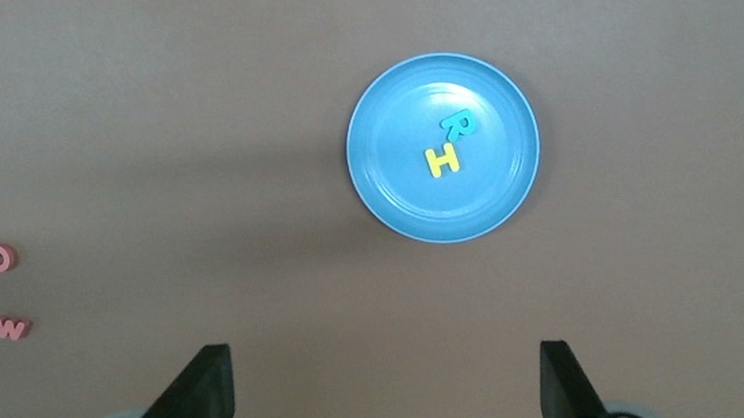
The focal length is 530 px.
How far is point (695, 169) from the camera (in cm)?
55.6
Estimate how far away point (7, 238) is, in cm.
59.4
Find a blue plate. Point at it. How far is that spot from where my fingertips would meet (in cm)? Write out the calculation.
Where the fingertips would meet: pixel (387, 349), depth ≈ 16.4 cm
Blue plate: pixel (441, 133), depth ≈ 55.2 cm
Ahead = object depth − fingertip depth = 55.2 − 16.4 = 38.8 cm
Right of the fingertips ≈ 3.1 cm
Down from the fingertips ≈ -8.7 cm
Total distance = √(ahead² + right² + down²) = √(38.8² + 3.1² + (-8.7)²) = 39.9 cm
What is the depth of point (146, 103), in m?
0.565
